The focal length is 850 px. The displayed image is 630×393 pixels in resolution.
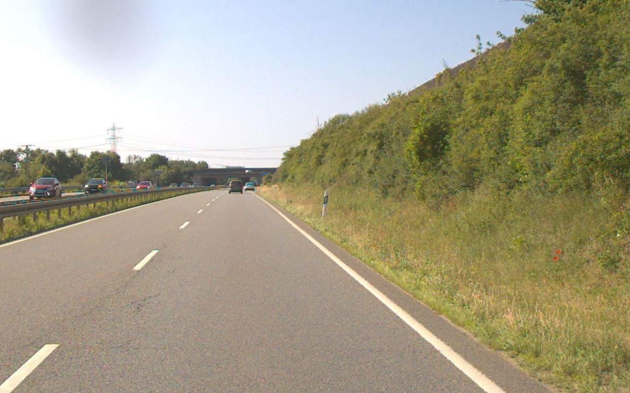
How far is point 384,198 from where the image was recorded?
3662 cm

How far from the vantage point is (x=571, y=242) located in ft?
49.5

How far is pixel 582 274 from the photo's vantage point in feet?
43.0

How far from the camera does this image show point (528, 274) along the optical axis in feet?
46.1

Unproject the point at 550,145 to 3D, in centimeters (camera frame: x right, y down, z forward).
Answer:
(510, -106, 1881)

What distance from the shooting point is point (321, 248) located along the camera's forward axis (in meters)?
18.7

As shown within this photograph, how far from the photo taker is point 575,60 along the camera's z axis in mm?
18914

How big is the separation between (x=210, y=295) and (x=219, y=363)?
4070 millimetres

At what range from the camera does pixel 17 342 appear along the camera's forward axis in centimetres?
771

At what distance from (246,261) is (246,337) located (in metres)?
7.57

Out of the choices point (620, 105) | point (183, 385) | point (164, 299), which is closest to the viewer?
point (183, 385)

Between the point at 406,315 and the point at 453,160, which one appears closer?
the point at 406,315

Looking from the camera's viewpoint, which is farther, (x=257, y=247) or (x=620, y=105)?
(x=257, y=247)

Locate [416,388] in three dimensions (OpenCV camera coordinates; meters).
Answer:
(0.74, 1.34, 6.30)

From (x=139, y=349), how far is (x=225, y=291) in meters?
3.91

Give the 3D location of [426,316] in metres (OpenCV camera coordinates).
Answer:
(1.24, 1.27, 9.59)

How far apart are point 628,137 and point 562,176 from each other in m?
2.18

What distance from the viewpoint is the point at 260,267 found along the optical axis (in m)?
14.6

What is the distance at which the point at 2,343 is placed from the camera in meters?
7.64

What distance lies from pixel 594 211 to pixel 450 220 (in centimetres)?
688

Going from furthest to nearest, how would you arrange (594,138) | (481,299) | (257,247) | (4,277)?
(257,247), (594,138), (4,277), (481,299)

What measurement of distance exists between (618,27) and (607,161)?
4332mm
